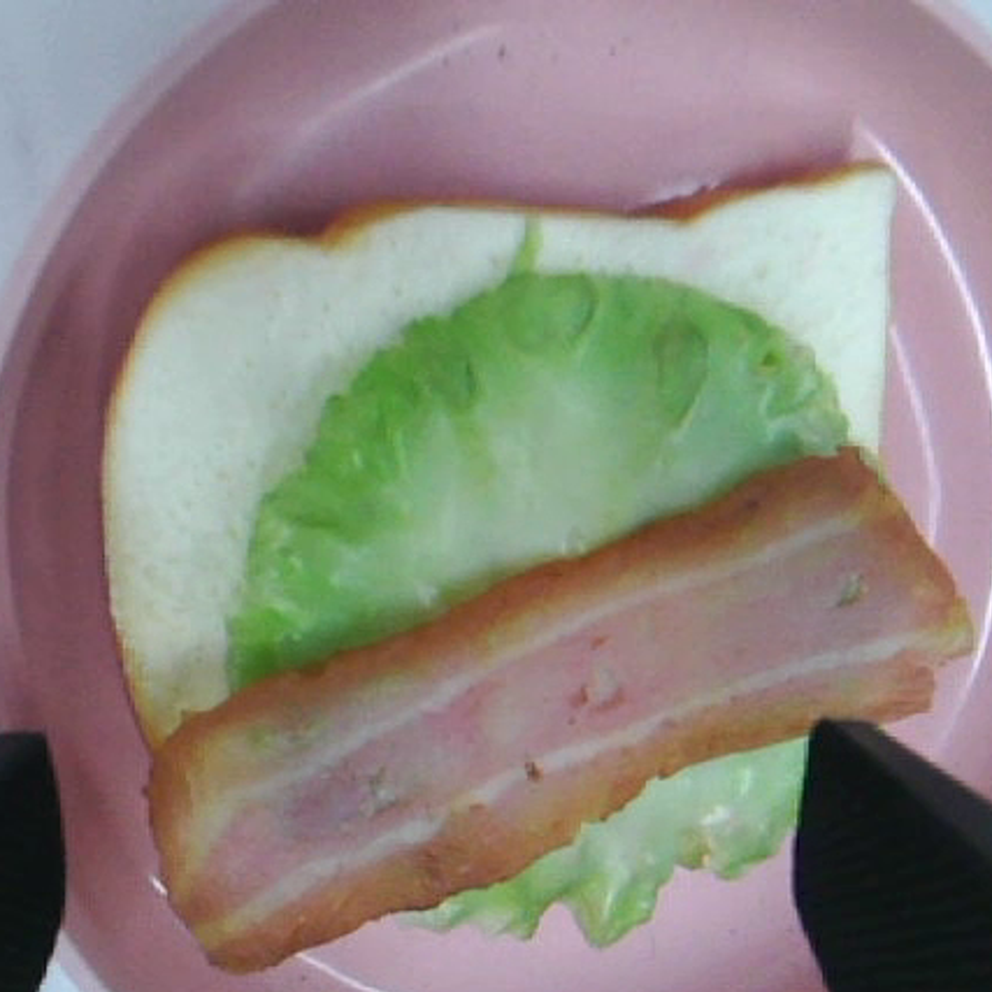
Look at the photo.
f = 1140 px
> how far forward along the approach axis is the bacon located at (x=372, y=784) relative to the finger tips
47 mm
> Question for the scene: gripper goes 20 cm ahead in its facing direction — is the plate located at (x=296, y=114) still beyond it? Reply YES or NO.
NO
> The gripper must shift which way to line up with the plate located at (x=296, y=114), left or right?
Left
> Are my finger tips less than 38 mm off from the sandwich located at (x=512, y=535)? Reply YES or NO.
NO
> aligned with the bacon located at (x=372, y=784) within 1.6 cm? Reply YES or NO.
NO
